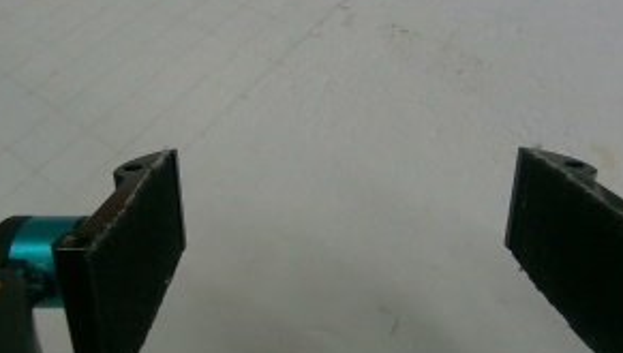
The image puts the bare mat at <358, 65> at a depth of 19.3 cm.
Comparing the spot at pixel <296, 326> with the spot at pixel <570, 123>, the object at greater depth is the spot at pixel <570, 123>.
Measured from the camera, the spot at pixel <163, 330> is 13.2 cm away.
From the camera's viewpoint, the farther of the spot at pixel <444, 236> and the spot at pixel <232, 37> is the spot at pixel <232, 37>.
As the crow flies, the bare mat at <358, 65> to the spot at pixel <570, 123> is 8.3 cm.
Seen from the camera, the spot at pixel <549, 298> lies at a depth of 9.2 cm.
